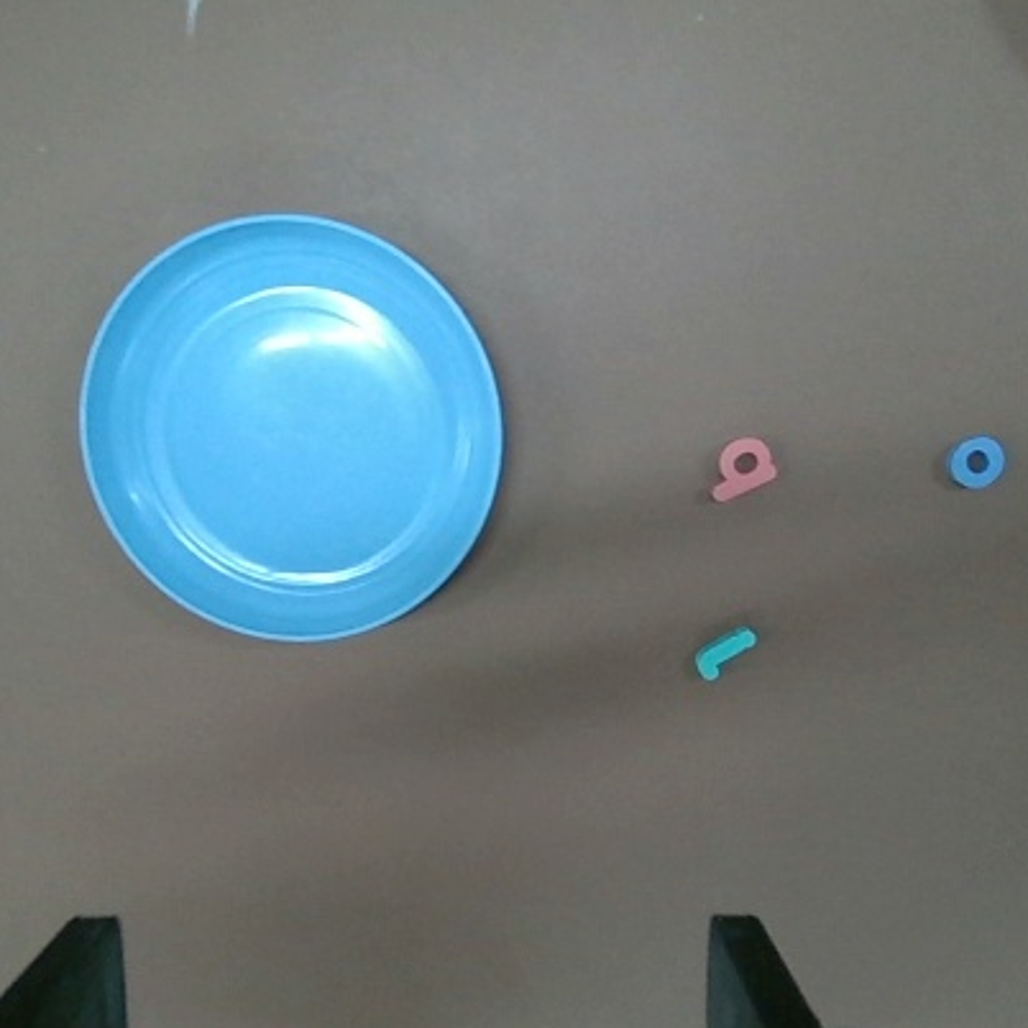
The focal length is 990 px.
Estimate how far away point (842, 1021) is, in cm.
55.1
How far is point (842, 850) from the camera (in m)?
0.527
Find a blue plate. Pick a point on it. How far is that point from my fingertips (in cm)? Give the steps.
Where the fingertips would meet: at (418, 938), depth ≈ 16.4 cm
Blue plate: at (295, 410), depth ≈ 47.7 cm
Ahead = object depth - fingertip depth = 47.7 - 16.4 = 31.3 cm
Right of the fingertips ≈ -7.9 cm
Down from the fingertips ≈ -13.6 cm
Distance = sqrt(ahead^2 + right^2 + down^2) = sqrt(31.3^2 + (-7.9)^2 + (-13.6)^2) = 35.0 cm
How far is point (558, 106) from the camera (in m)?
0.448
